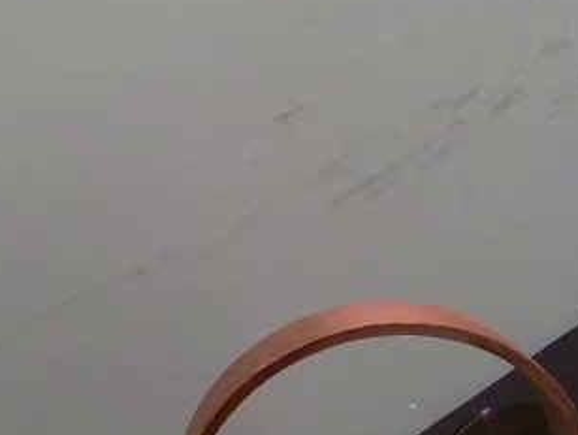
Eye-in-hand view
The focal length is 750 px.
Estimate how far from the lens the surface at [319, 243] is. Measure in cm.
45.4

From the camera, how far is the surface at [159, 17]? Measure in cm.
39.5

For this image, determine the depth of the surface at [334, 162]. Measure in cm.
45.0

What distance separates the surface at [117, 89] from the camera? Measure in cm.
39.3

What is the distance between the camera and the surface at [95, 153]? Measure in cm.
39.3

